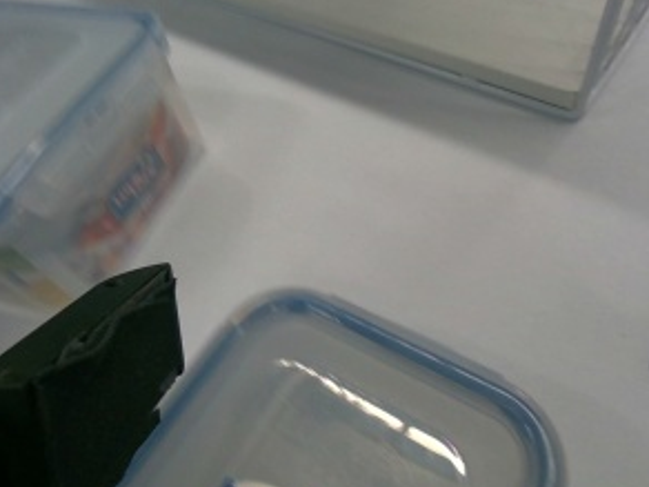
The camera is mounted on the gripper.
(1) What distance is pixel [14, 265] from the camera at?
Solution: 177 millimeters
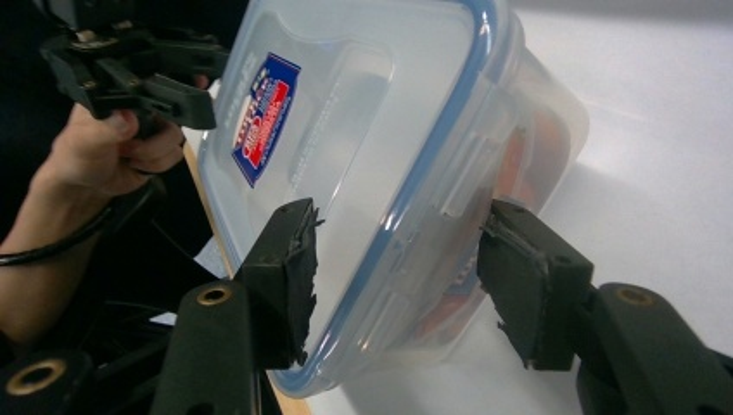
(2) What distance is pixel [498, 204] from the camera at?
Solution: 94 millimeters
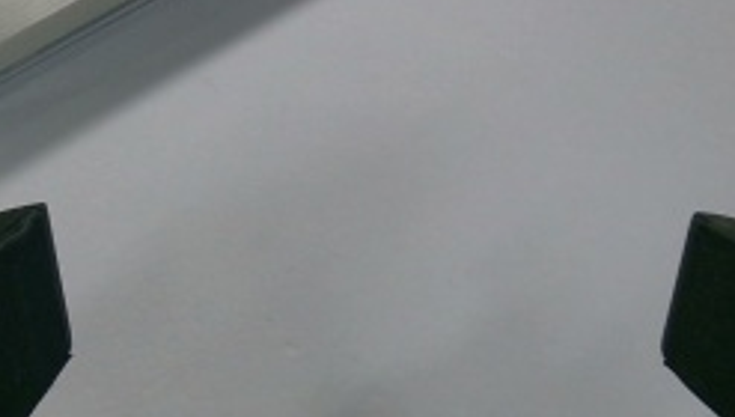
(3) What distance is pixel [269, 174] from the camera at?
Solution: 192 millimeters
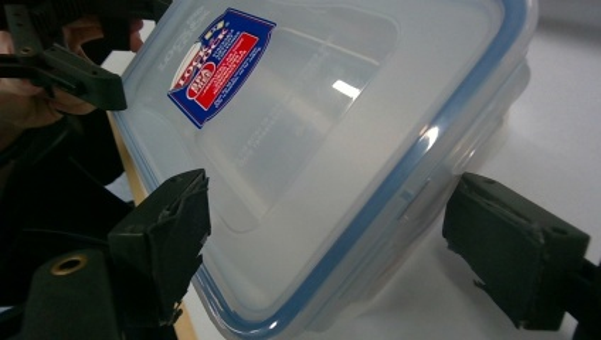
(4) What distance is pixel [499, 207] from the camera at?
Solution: 73 millimeters
